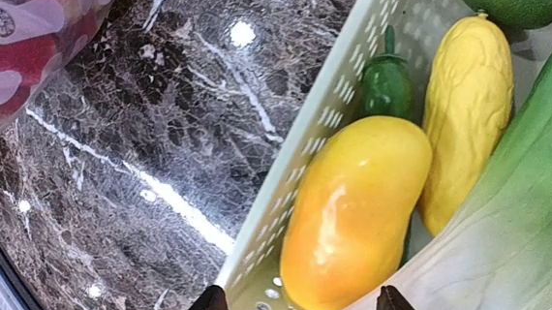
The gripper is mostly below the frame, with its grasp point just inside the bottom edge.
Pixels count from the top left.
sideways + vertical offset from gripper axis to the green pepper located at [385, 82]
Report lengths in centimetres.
It's 4.3 centimetres right and 3.9 centimetres up.

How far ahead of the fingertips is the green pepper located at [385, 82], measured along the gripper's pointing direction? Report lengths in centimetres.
Around 10.0 centimetres to go.

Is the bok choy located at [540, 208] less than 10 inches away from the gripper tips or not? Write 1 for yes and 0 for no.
1

